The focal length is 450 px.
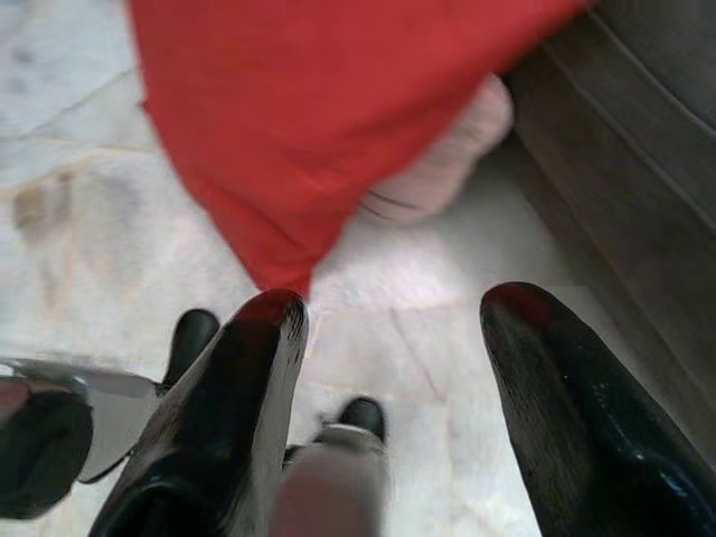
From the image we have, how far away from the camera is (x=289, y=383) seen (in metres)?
0.090

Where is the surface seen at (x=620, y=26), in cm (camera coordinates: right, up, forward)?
(17.0, 15.2, 29.1)

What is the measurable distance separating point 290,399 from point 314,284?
57.1 centimetres

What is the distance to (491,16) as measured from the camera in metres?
0.260

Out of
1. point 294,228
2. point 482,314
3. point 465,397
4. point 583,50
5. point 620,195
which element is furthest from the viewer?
point 465,397

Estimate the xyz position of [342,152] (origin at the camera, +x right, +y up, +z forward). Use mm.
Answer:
(-11, 86, 358)

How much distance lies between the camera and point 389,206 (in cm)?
54.9

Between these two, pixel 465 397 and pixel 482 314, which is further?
pixel 465 397

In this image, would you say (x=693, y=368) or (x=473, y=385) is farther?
(x=473, y=385)

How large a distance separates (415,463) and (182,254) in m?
0.453

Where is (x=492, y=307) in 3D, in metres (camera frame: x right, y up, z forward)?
(0.029, -0.010, 0.096)

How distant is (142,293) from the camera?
673 mm

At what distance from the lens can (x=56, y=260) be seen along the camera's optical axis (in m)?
0.687

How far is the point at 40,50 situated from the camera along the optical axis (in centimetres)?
76.4

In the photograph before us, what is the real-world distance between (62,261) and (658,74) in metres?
0.766

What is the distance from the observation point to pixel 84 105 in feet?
2.381

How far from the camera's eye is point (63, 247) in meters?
0.689

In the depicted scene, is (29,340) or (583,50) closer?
(583,50)

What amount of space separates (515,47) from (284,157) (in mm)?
201

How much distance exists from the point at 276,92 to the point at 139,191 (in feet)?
1.390

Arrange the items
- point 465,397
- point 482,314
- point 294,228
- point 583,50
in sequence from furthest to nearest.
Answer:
point 465,397 → point 294,228 → point 583,50 → point 482,314

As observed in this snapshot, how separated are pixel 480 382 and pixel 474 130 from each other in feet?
1.214

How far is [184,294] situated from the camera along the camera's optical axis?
0.669 metres
